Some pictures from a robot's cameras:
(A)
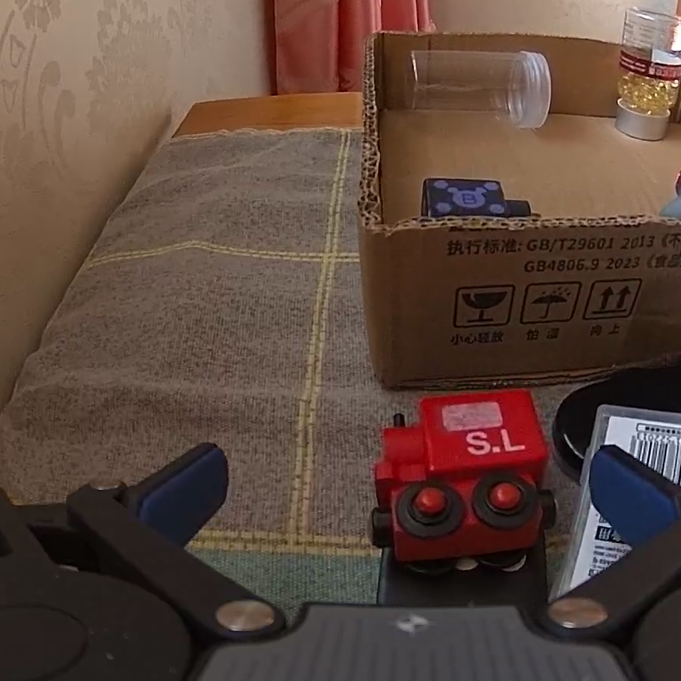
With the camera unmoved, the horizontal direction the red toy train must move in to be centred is left.
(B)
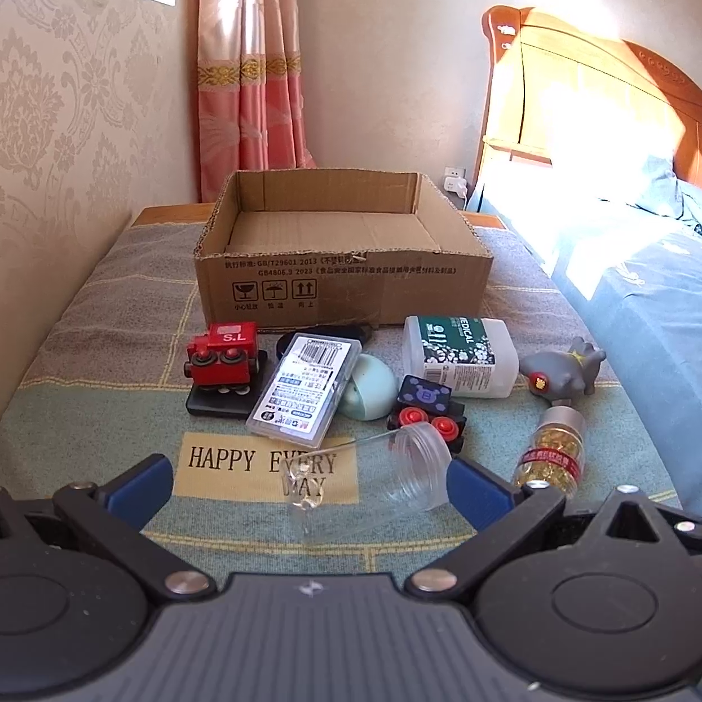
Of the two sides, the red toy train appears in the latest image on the left.
